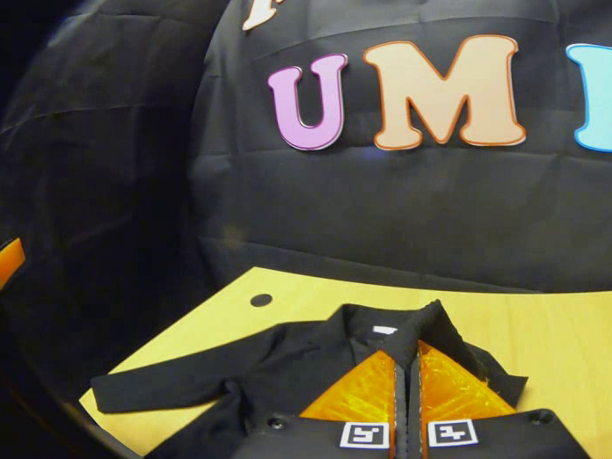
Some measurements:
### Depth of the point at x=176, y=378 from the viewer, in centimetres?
Looks like 31.9 centimetres.

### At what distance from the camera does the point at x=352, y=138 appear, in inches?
25.4 inches from the camera.

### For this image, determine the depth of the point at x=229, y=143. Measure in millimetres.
About 909 millimetres.

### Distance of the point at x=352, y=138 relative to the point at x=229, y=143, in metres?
~0.460 metres

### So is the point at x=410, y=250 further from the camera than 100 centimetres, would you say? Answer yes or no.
no

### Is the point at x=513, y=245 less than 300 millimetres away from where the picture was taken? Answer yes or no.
no

